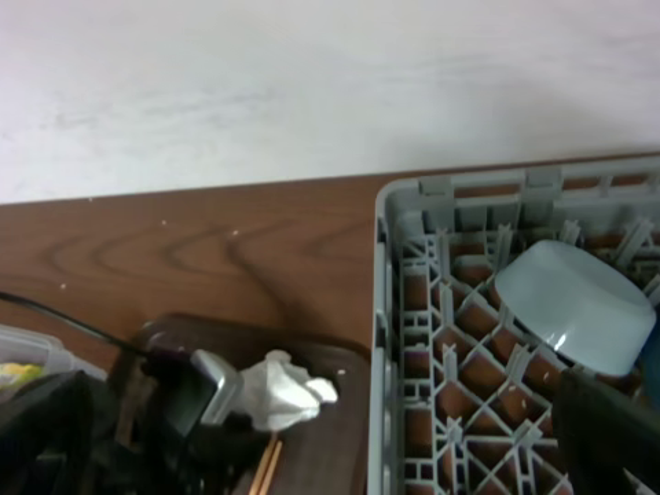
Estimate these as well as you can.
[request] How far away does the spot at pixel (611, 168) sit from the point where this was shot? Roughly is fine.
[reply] Approximately 38 centimetres
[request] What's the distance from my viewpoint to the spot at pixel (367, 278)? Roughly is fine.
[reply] Approximately 50 centimetres
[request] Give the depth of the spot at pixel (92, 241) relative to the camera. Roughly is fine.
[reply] Approximately 63 centimetres
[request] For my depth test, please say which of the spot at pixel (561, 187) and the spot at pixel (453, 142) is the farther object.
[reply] The spot at pixel (453, 142)
